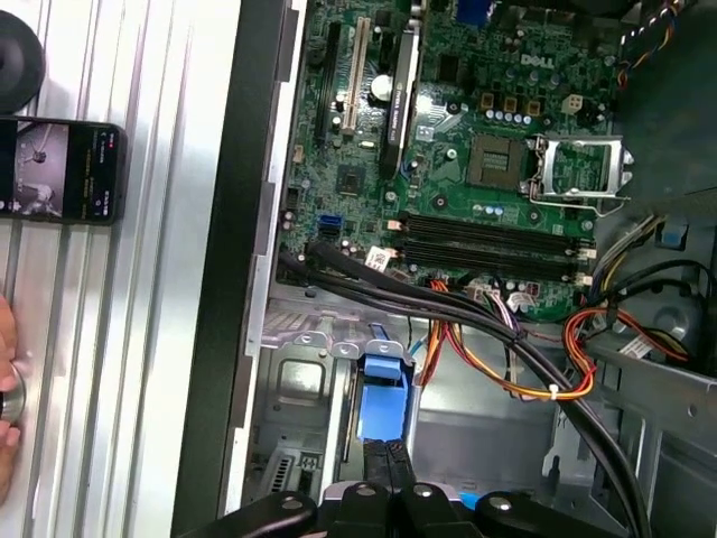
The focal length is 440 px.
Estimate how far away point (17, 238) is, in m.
0.36
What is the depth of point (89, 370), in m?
0.36
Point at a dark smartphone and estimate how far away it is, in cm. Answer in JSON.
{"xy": [61, 165], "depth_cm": 34.3}
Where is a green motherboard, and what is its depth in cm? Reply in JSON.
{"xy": [501, 77], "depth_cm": 34.7}
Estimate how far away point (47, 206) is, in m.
0.34
